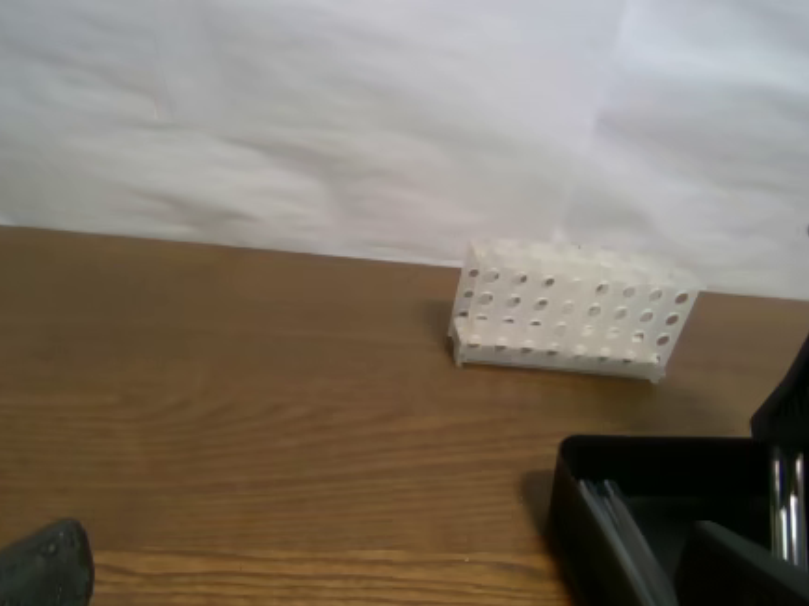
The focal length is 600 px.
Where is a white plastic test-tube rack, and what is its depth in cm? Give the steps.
Pixel: (568, 307)
Opposite edges: (457, 300), (685, 318)
Apparent size = √((685 − 457)² + (318 − 300)²) = 229 px
Physical size ≈ 19.1 cm
Distance = focal length × physical size ÷ apparent size = 600 × 19.1 ÷ 229 = 50.0 cm
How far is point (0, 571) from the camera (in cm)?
7.8
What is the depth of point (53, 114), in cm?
55.2
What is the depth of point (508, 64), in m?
0.57
